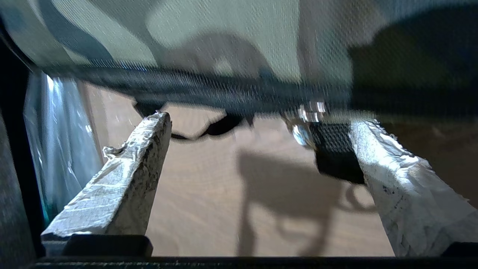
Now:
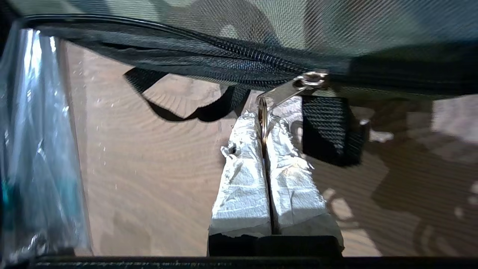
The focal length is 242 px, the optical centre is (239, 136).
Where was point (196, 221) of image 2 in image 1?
[220, 229]
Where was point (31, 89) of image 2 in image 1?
[56, 112]
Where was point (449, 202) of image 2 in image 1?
out of view
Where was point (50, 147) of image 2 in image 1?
[79, 165]
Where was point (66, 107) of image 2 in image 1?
[89, 126]
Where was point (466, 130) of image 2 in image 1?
out of view
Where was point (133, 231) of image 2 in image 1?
[161, 240]
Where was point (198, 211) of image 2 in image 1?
[220, 220]
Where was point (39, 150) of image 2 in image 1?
[70, 170]
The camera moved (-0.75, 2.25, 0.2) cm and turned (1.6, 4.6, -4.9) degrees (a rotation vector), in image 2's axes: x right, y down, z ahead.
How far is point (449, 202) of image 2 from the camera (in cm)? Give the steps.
In image 1: out of view, so can't triangulate
Depth ≈ 22.0 cm
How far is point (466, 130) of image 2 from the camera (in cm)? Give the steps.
In image 1: out of view, so can't triangulate
Depth ≈ 20.7 cm
